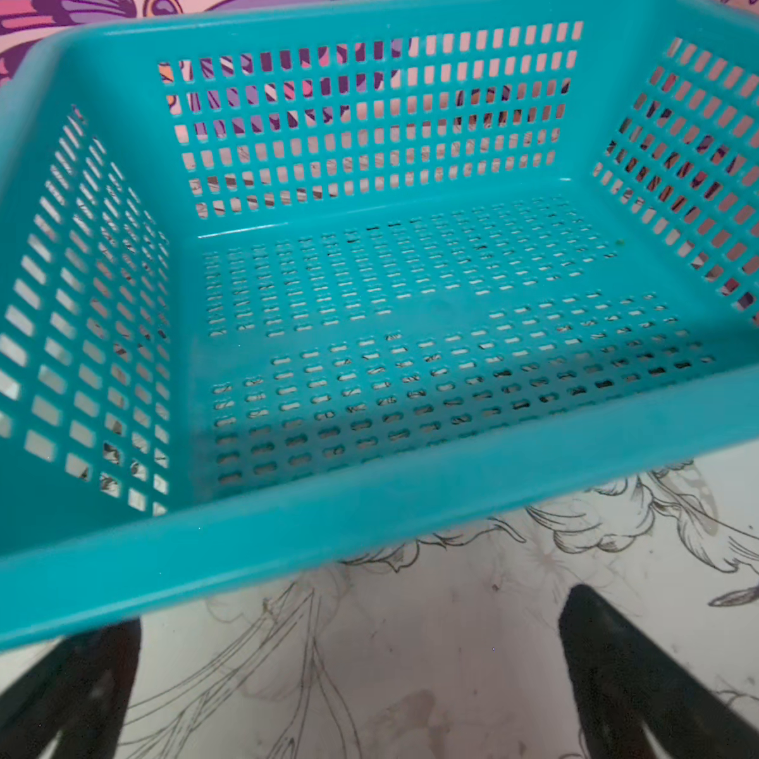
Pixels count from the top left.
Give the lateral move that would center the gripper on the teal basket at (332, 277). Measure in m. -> 0.012 m to the left, roughly.
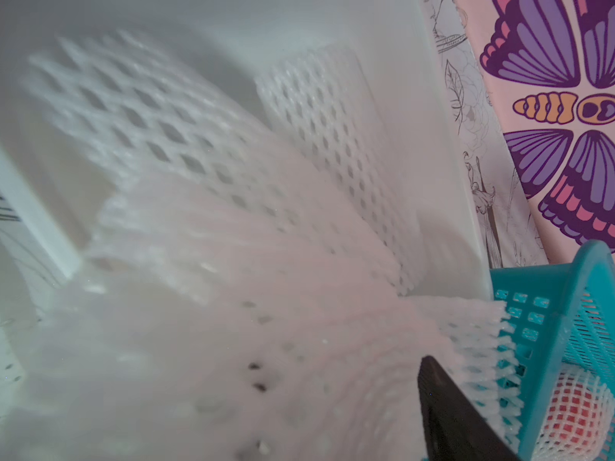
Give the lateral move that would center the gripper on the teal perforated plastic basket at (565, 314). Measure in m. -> 0.120 m to the right, roughly.
